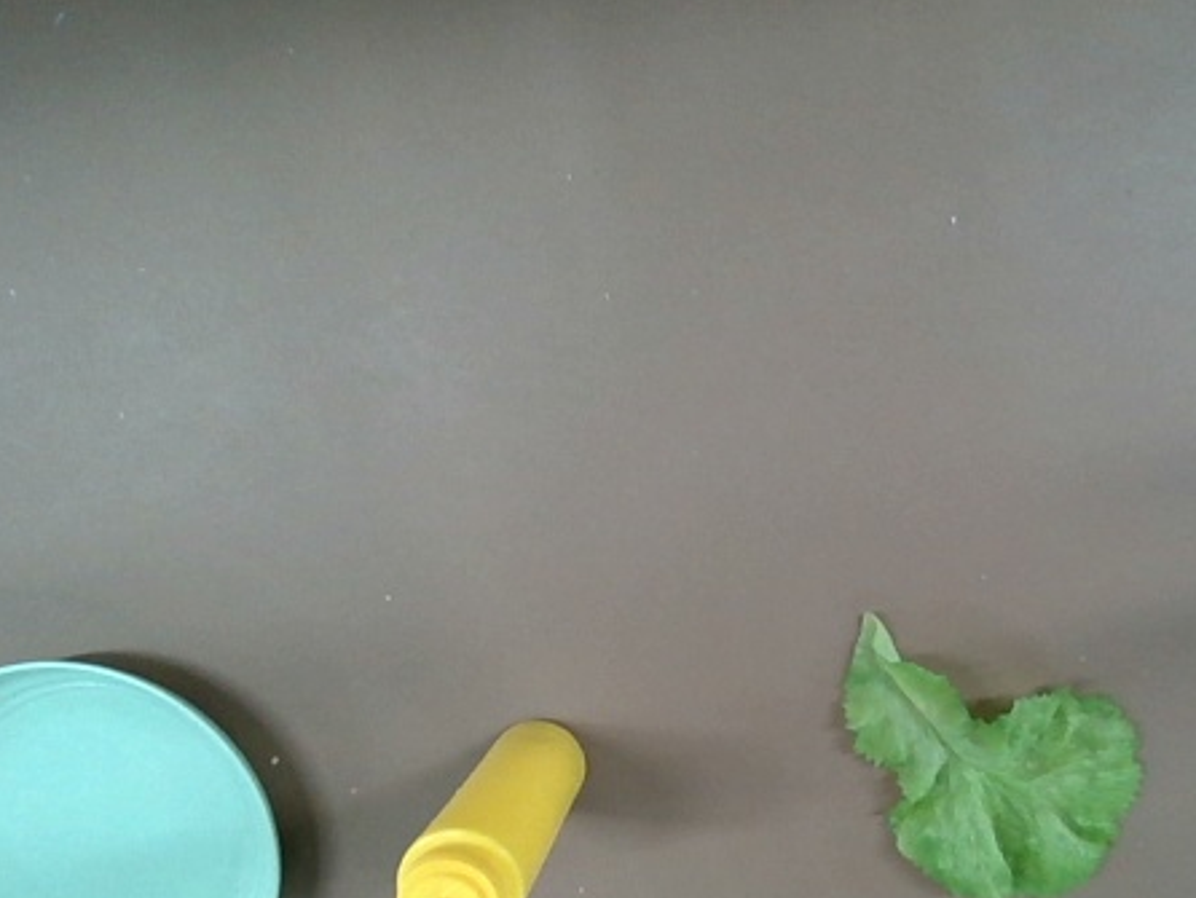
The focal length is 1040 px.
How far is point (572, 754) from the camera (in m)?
0.50
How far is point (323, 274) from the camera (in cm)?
47.4
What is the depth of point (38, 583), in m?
0.51
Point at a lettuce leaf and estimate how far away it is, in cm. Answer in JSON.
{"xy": [1017, 800], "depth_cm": 51.2}
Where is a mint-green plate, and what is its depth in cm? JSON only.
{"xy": [81, 832], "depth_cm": 53.1}
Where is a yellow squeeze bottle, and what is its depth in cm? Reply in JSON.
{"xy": [467, 872], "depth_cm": 37.7}
